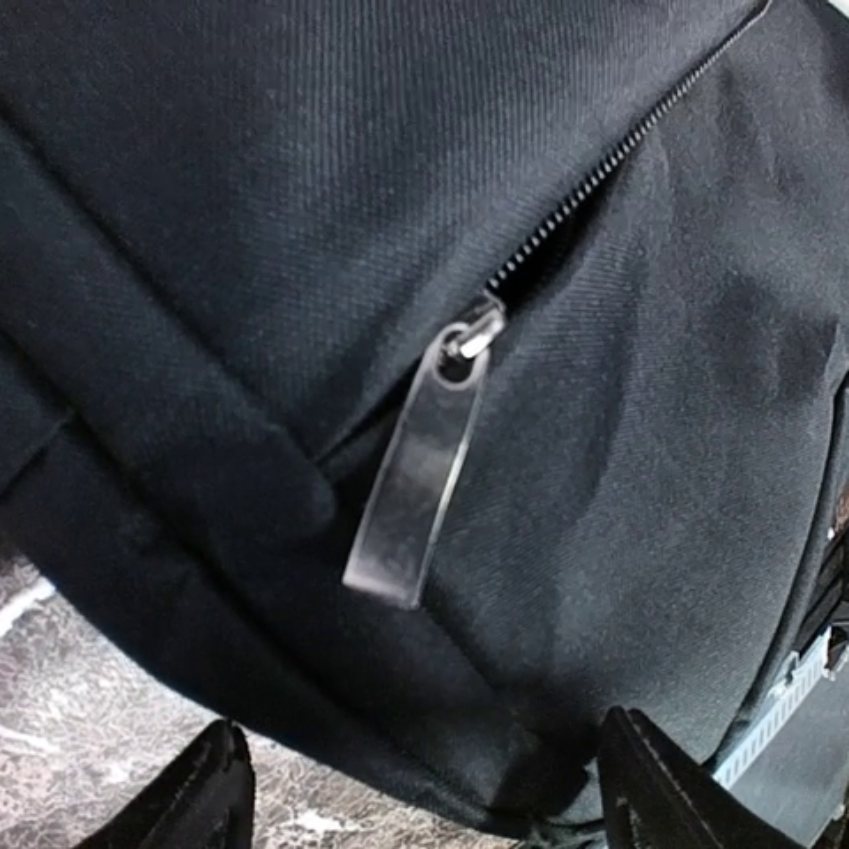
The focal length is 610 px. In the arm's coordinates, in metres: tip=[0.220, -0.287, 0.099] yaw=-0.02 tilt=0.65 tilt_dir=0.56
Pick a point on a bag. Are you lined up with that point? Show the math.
Bag: at (195, 252)
Spot straight below the gripper: (428, 748)
Gap right in the image ~ -0.034 m
Gap up in the image ~ 0.077 m
Image right, in the arm's axes = (cos(yaw), sin(yaw)) = (cos(-0.02), sin(-0.02)) = (1.000, -0.020)
Image up, in the arm's axes = (-sin(yaw), cos(yaw)) = (0.020, 1.000)
Move = gap right * image right + gap up * image up = -0.034 * (1.000, -0.020) + 0.077 * (0.020, 1.000) = (-0.032, 0.078) m
Target = tip + move = (0.220, -0.287) + (-0.032, 0.078) = (0.188, -0.209) m
Length of the move = sqrt((-0.032)**2 + 0.078**2) = 0.084 m
Lined up (within 0.02 m)? 0.084 >= 0.02, so no
